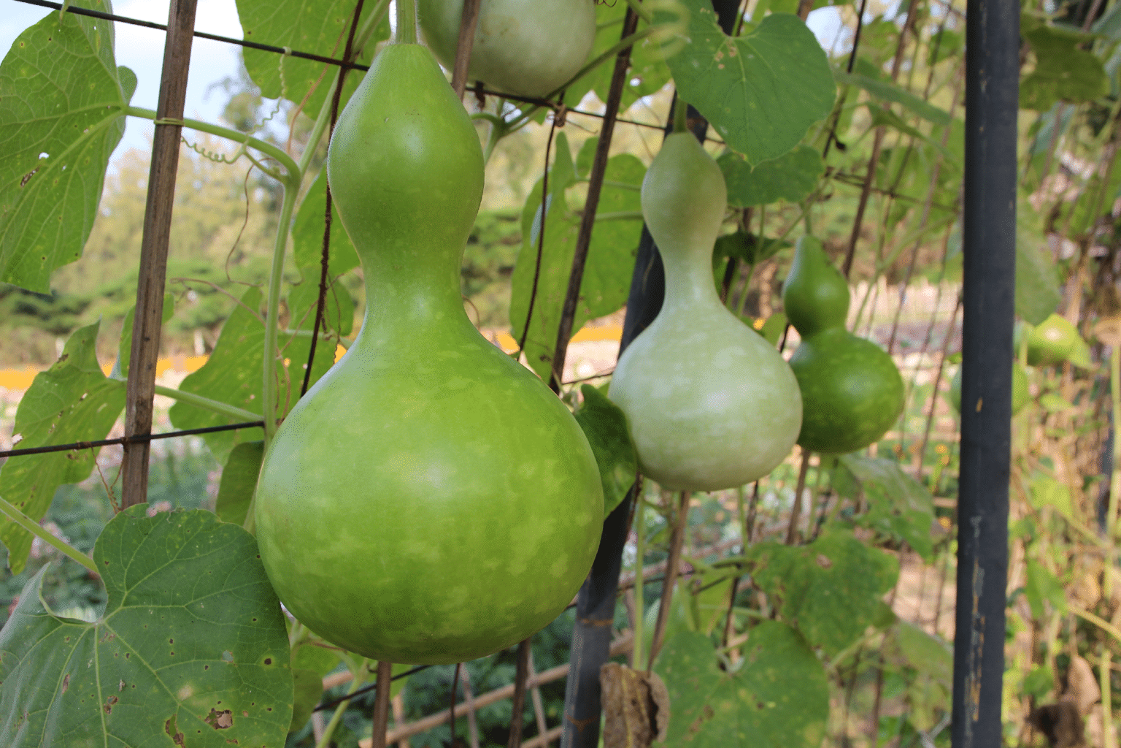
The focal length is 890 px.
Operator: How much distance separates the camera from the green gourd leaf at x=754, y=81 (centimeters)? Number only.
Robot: 55.2
